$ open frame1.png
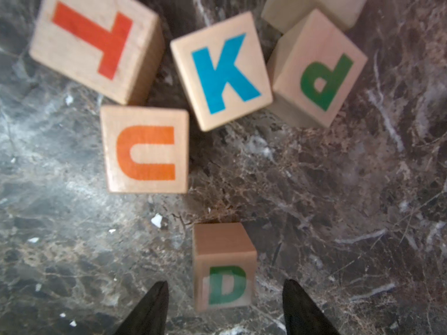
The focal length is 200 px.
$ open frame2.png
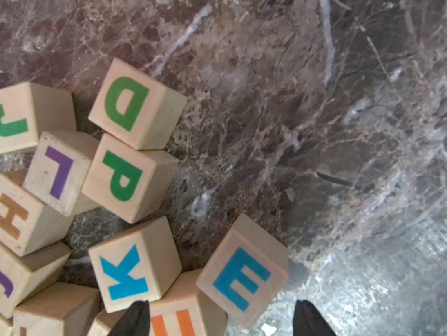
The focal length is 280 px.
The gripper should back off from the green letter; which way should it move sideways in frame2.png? Right.
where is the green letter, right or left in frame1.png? Right.
